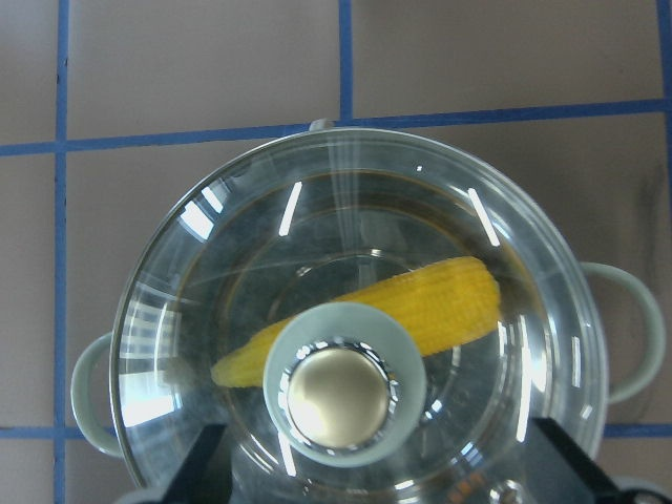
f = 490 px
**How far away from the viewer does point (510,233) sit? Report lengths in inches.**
About 9.4 in

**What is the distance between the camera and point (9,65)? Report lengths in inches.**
About 16.4 in

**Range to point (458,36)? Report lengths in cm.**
About 37.5 cm

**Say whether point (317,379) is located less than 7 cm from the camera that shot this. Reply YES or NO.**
NO

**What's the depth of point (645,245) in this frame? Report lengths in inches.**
About 13.7 in

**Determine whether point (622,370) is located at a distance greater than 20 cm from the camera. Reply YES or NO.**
YES

